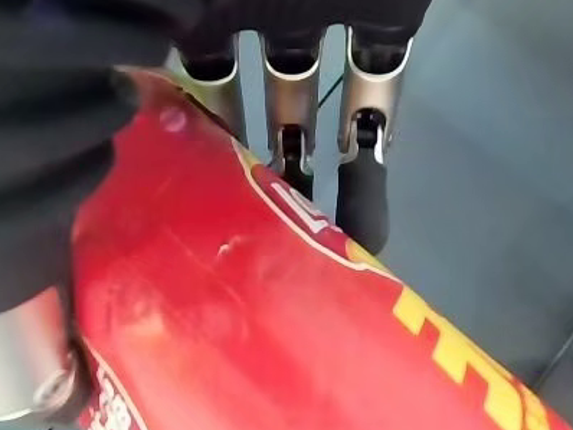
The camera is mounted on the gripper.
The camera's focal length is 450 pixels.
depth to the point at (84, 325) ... 7.9 centimeters
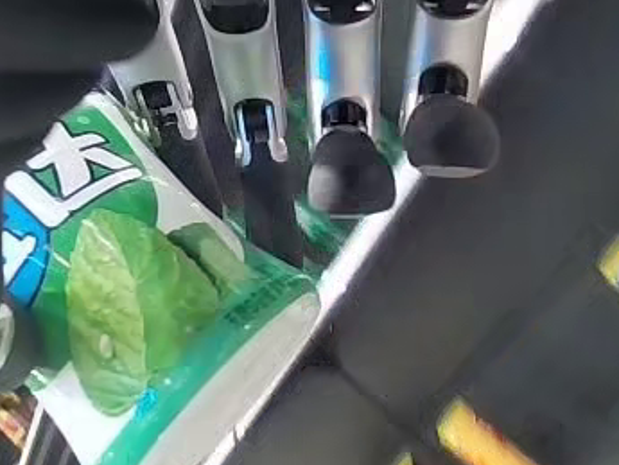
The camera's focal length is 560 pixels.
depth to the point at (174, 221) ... 12.5 centimeters
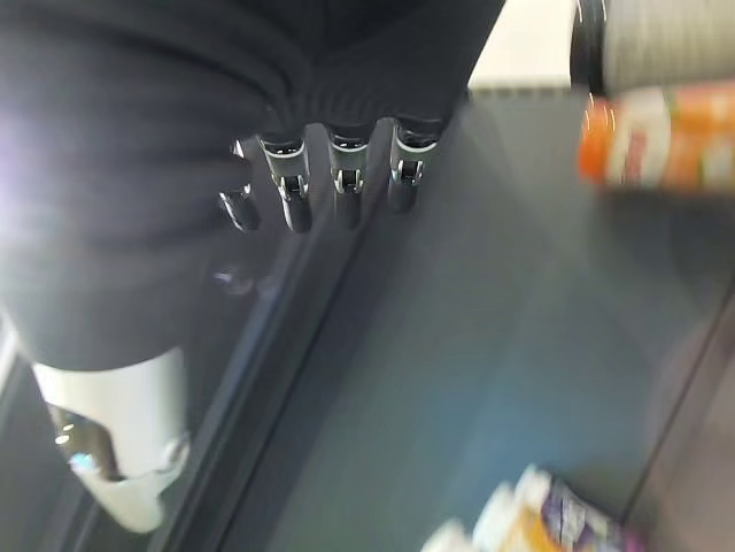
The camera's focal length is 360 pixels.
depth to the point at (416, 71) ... 6.1 centimeters
